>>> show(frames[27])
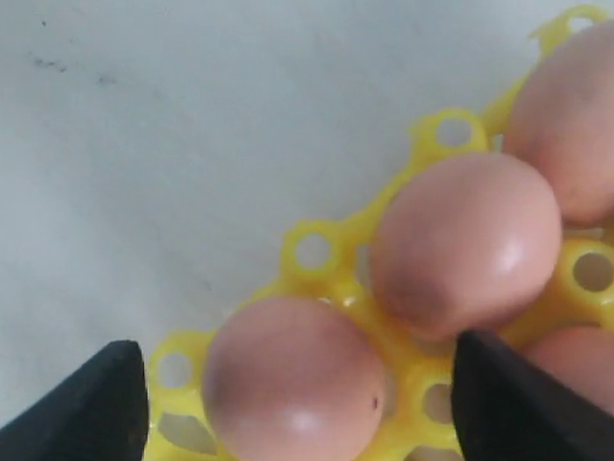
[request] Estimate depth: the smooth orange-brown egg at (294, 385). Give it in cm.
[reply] 12.3 centimetres
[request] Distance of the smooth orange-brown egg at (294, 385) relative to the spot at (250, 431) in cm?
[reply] 1.4 centimetres
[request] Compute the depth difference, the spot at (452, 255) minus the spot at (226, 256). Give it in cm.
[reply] -7.2 centimetres
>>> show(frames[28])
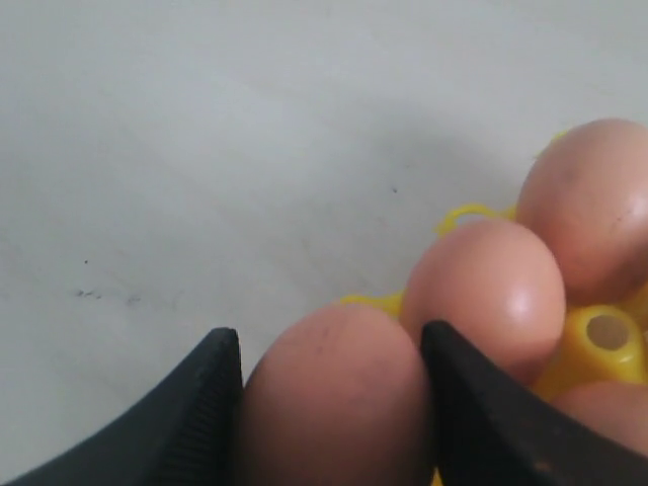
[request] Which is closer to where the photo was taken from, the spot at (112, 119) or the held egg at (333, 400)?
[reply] the held egg at (333, 400)
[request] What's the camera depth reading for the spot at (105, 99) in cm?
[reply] 31.1 centimetres
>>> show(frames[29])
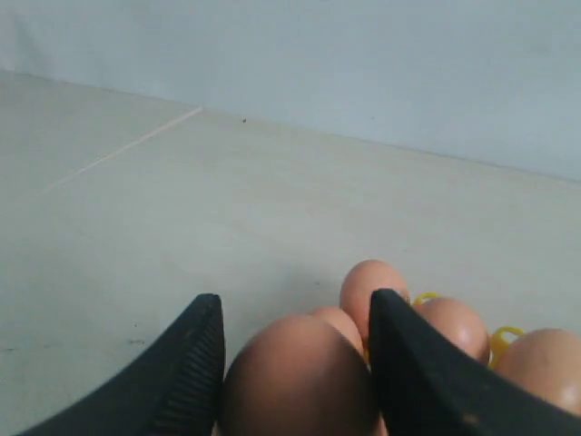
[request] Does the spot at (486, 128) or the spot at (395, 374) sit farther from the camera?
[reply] the spot at (486, 128)
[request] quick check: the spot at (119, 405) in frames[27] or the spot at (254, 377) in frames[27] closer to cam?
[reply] the spot at (119, 405) in frames[27]
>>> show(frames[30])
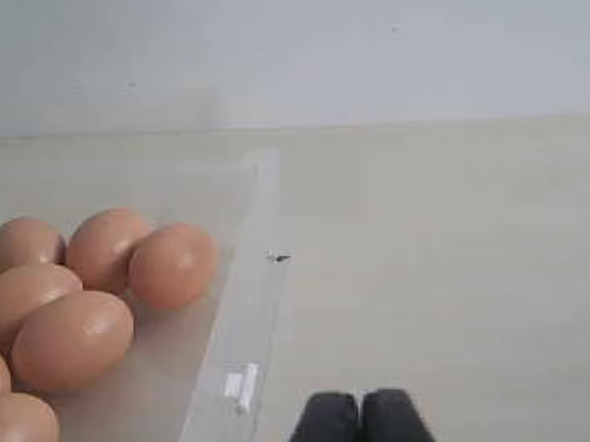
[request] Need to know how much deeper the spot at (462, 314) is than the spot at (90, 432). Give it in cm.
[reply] 6.8 centimetres
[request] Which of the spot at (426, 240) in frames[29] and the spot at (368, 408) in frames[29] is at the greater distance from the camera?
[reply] the spot at (426, 240) in frames[29]
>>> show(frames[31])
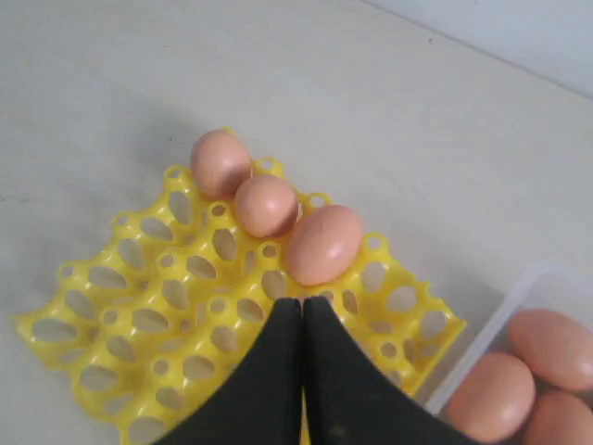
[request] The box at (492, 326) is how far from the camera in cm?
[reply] 28.0 centimetres
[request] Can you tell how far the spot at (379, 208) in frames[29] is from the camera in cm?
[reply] 43.8 centimetres
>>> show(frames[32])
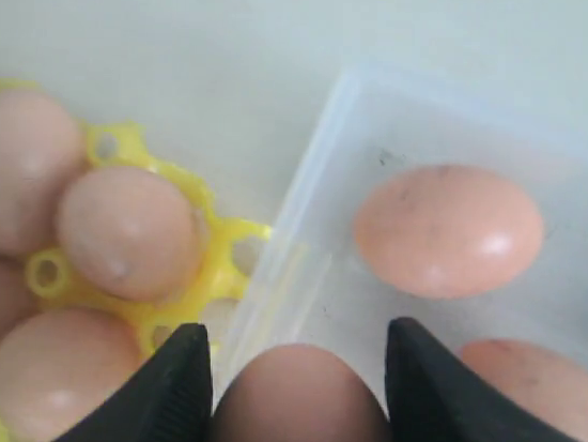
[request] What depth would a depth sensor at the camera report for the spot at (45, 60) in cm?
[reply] 25.4 centimetres
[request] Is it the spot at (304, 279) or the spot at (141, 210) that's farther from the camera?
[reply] the spot at (304, 279)
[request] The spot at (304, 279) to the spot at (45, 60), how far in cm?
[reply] 16.5 centimetres
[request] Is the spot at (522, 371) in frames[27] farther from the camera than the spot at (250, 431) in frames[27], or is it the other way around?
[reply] the spot at (250, 431) in frames[27]
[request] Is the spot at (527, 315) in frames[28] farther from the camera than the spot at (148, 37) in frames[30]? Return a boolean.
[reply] false
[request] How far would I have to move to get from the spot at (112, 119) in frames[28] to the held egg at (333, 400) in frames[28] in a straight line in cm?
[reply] 26.2 centimetres
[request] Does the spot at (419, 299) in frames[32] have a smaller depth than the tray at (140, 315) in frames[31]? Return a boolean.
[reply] true
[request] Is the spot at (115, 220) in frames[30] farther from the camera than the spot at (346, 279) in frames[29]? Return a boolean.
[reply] true
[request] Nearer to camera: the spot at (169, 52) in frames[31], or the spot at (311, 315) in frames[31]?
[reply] the spot at (311, 315) in frames[31]
